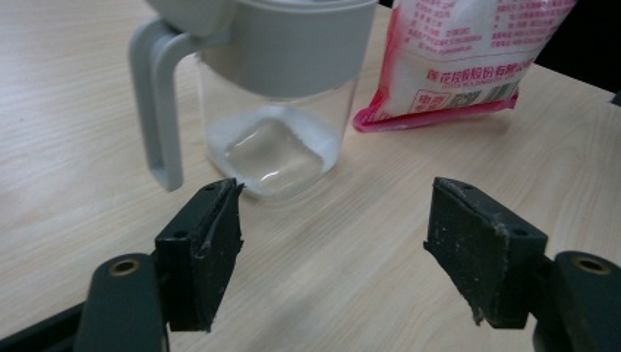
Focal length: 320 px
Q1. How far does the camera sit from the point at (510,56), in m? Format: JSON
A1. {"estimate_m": 0.221}

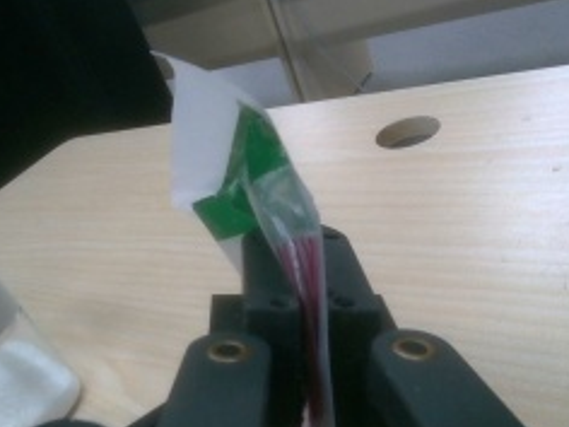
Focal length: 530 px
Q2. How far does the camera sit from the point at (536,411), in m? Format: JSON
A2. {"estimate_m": 0.205}

